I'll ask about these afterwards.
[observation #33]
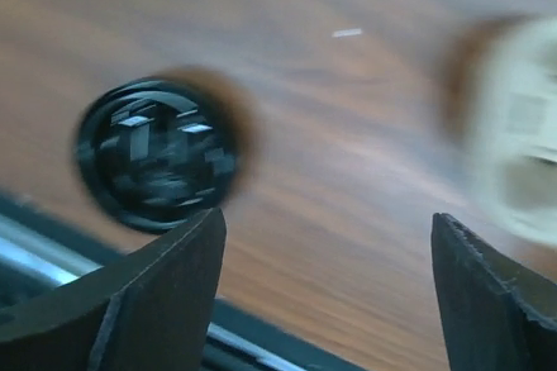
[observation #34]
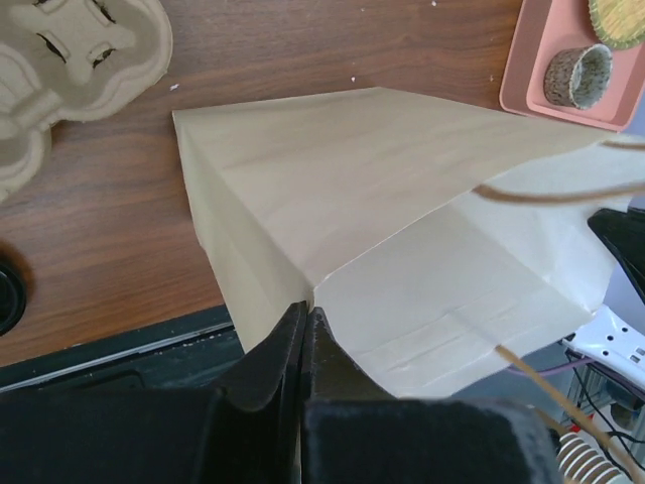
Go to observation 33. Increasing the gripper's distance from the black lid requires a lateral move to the right.
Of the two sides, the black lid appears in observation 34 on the left.
